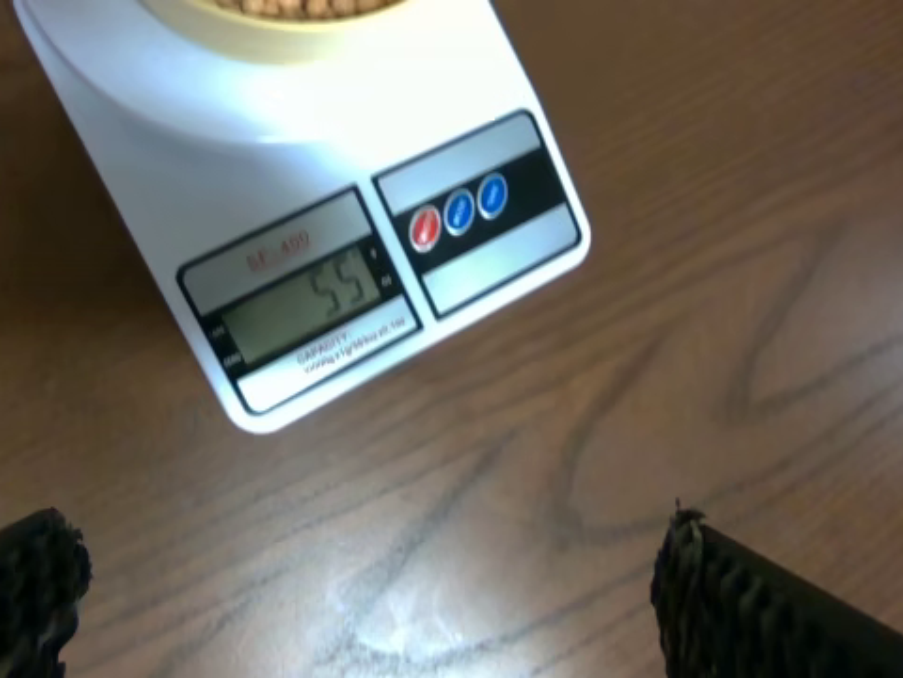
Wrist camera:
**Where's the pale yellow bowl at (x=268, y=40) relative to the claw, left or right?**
left

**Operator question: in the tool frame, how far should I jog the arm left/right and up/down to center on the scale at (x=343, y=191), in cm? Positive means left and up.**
(1.2, 2.6)

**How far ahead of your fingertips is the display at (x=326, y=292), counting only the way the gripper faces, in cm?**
12.3

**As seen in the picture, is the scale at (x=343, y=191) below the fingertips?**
no

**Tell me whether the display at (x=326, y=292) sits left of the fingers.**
yes

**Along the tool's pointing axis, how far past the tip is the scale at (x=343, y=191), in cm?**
13.8

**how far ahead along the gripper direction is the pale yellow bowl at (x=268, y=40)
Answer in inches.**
3.9

